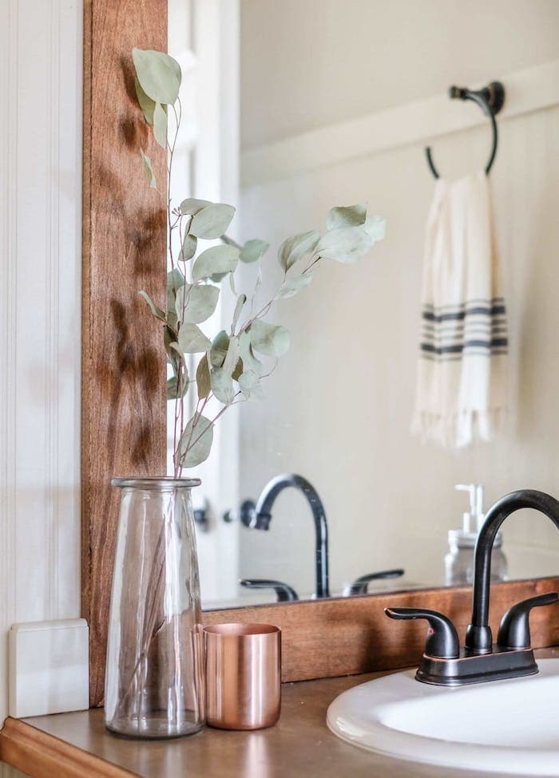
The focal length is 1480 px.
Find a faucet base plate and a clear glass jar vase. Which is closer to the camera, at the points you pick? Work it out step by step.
Faucet base plate: pixel (477, 667), depth ≈ 145.3 cm
Clear glass jar vase: pixel (155, 614), depth ≈ 129.7 cm
Compare the depths: 129.7 < 145.3
Answer: clear glass jar vase
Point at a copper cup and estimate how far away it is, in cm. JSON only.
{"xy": [243, 675], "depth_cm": 130.9}
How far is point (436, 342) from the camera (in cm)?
170.6
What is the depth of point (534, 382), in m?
1.764
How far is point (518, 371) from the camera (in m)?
1.758
